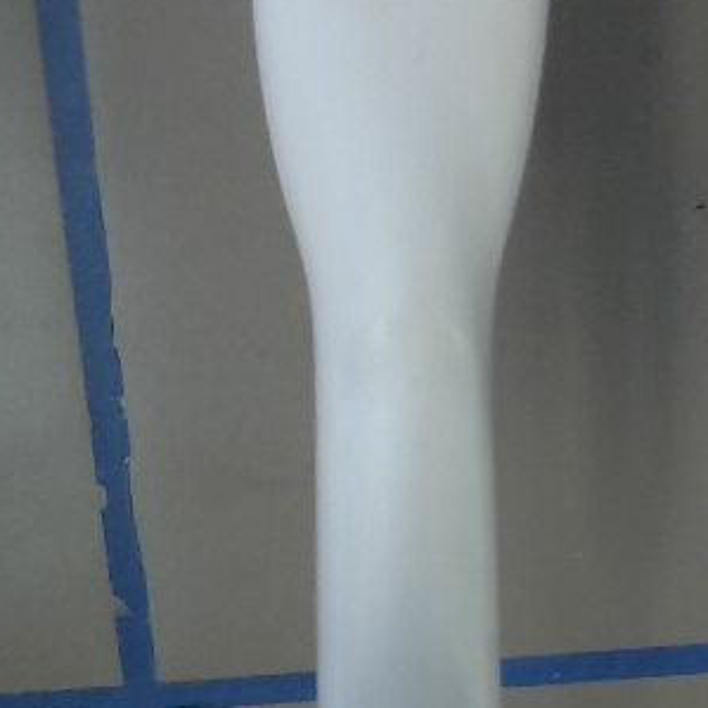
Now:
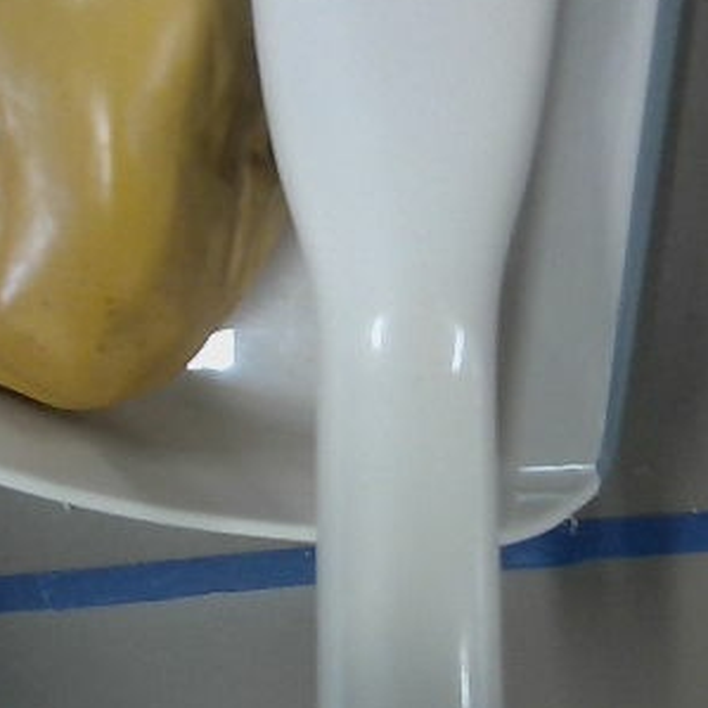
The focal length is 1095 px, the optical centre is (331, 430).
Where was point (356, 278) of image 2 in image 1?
moved
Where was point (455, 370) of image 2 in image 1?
moved
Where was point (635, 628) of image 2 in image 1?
out of view
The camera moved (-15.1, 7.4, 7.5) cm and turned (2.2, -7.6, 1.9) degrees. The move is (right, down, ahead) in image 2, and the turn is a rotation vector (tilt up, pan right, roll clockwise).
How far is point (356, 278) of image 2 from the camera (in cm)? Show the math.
In image 1: it moved, so can't triangulate
Depth by eye ≈ 13.7 cm
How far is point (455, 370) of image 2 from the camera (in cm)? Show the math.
In image 1: it moved, so can't triangulate
Depth by eye ≈ 13.5 cm
